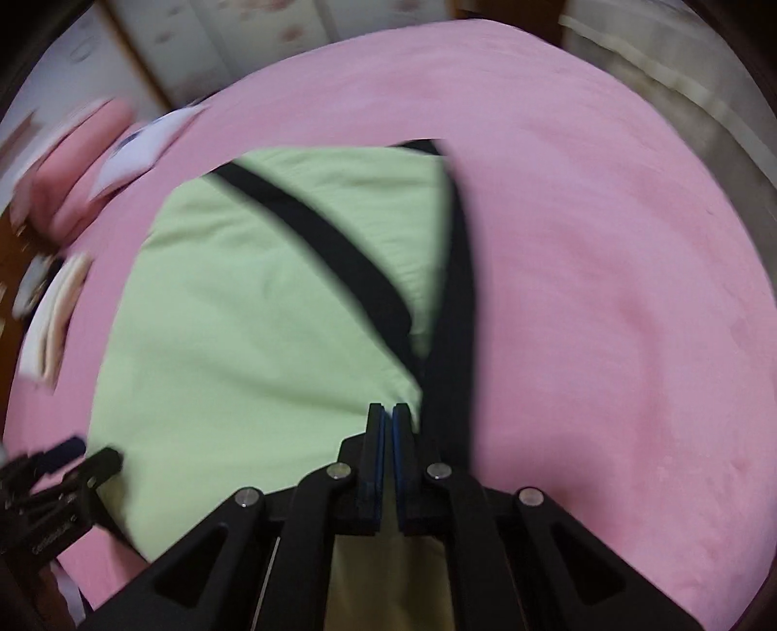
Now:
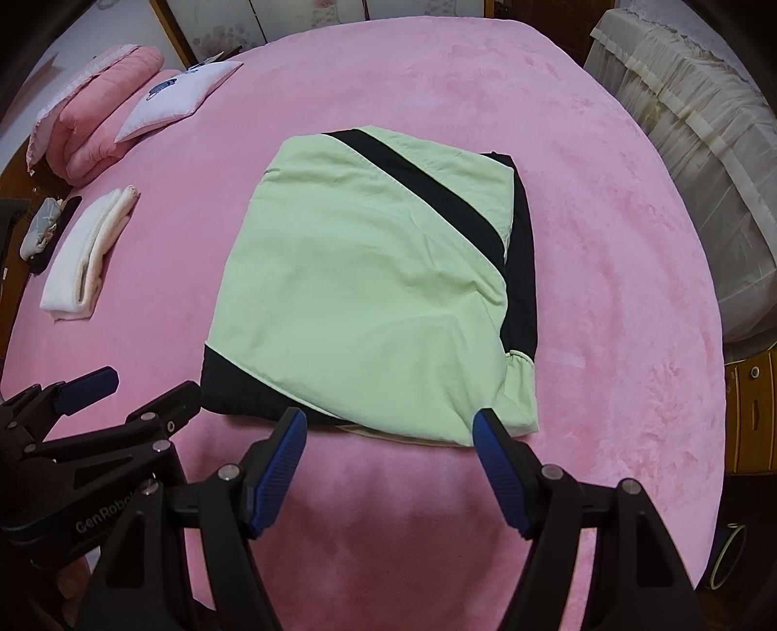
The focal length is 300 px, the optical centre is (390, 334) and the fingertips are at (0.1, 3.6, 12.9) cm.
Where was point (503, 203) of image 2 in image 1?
[418, 222]
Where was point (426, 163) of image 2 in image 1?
[303, 182]
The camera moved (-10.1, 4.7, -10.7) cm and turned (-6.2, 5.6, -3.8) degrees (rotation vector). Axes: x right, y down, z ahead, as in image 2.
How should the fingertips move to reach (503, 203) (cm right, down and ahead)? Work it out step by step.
In image 1: (418, 222)
Lens distortion: too large to triangulate
Estimated depth: about 24.1 cm
Right of the camera: about 10.3 cm
Down from the camera: about -11.9 cm
Offset = (right, down, depth) - fingertips = (10.3, -11.9, 24.1) - (0.1, 3.6, 12.9) = (10.2, -15.5, 11.2) cm
If I closed now, would that point be between the fingertips? no
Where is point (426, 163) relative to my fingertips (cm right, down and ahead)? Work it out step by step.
In image 1: (303, 182)
Lens distortion: too large to triangulate
Estimated depth: about 26.2 cm
Right of the camera: about 3.5 cm
Down from the camera: about -17.0 cm
Offset = (right, down, depth) - fingertips = (3.5, -17.0, 26.2) - (0.1, 3.6, 12.9) = (3.4, -20.6, 13.3) cm
If I closed now, would that point be between the fingertips? no
